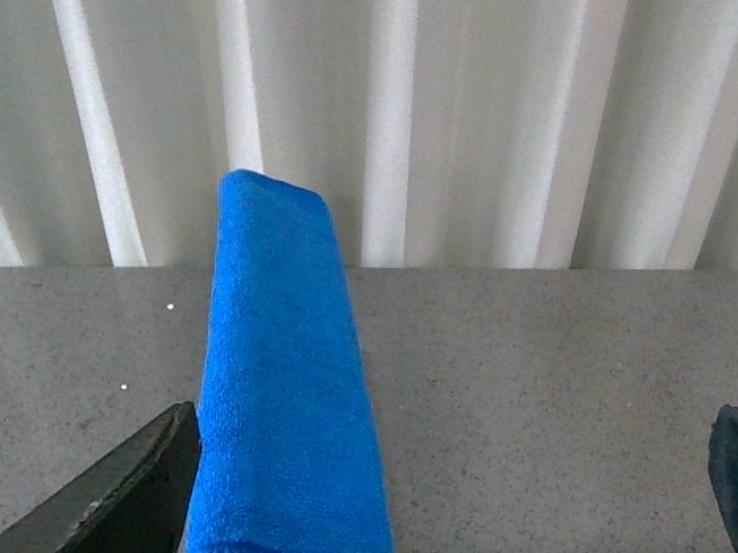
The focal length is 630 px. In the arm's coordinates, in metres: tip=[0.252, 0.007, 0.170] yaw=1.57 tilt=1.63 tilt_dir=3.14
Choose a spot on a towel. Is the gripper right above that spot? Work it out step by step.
Towel: at (289, 385)
Spot straight below the gripper: below the image
Gap right in the image: about -0.059 m
Gap up in the image: about 0.201 m
Image right, in the arm's axes = (cos(yaw), sin(yaw)) = (cos(1.57), sin(1.57)) = (0.001, 1.000)
Image up, in the arm's axes = (-sin(yaw), cos(yaw)) = (-1.000, 0.001)
Move = gap right * image right + gap up * image up = -0.059 * (0.001, 1.000) + 0.201 * (-1.000, 0.001) = (-0.201, -0.059) m
Goal = tip + move = (0.252, 0.007) + (-0.201, -0.059) = (0.051, -0.052) m
Distance to move = sqrt((-0.201)^2 + (-0.059)^2) = 0.209 m
Lined up (within 0.02 m)? 0.209 >= 0.02, so no
